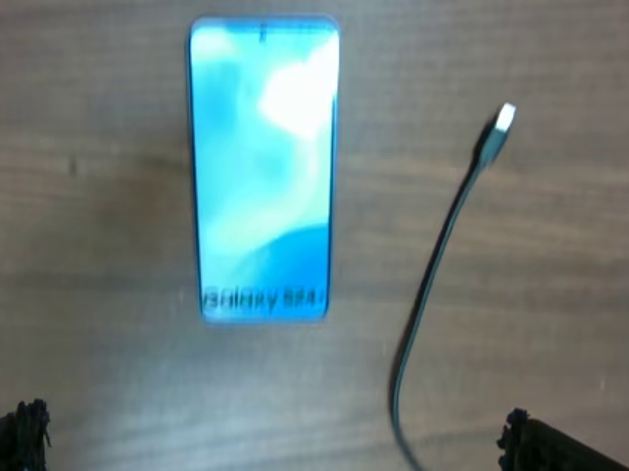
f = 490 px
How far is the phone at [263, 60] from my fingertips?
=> 200 mm
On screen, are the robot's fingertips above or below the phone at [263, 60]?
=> below
